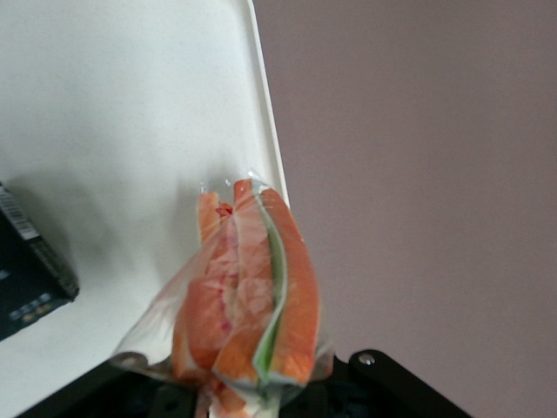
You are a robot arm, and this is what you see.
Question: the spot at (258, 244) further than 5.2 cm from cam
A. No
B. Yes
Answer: B

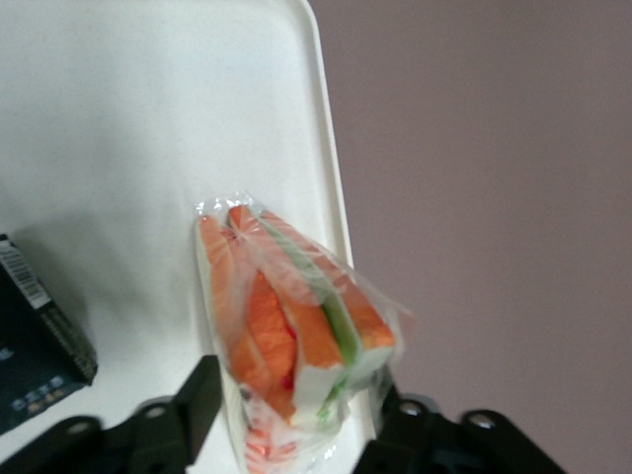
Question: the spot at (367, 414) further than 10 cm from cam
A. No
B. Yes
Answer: B

